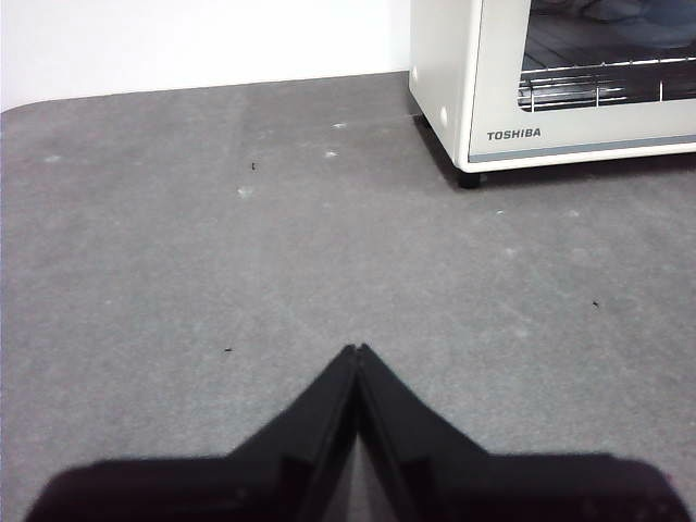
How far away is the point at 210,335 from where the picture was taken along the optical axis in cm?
29.1

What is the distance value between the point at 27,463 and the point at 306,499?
0.22m

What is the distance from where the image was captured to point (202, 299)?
0.32m

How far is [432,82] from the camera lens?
441mm

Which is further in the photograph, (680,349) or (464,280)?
(464,280)

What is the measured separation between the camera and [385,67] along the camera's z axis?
705 mm

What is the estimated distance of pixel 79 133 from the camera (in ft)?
1.86

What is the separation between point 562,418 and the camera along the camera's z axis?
0.770 feet

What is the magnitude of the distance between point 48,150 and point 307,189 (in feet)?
1.01

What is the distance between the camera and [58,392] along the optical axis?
0.860ft

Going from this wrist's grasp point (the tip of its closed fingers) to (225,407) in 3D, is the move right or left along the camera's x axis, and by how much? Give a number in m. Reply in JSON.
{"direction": "left", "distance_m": 0.067}

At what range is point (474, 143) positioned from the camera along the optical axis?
37.6 cm

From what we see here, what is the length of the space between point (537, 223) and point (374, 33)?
0.43 meters

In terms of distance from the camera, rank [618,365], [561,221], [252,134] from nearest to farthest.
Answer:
[618,365], [561,221], [252,134]

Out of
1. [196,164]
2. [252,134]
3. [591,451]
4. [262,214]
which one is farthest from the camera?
[252,134]

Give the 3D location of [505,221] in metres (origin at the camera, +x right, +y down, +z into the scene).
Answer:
(0.113, -0.031, 0.376)

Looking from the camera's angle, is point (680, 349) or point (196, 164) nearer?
point (680, 349)

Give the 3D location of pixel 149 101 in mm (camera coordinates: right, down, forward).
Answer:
(-270, -210, 648)

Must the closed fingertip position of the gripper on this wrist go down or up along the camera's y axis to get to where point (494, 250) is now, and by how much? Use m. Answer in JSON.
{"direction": "up", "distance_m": 0.038}

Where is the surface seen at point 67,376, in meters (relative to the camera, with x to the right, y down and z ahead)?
(-0.157, 0.063, 0.270)

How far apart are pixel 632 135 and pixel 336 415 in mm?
389

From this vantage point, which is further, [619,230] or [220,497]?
[619,230]

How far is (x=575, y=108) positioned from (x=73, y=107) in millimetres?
602

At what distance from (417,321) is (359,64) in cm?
51.4

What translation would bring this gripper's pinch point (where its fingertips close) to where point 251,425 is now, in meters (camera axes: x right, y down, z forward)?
(-0.051, 0.050, 0.116)

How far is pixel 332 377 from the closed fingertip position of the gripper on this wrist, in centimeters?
1.7

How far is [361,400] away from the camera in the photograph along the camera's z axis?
4.25 inches
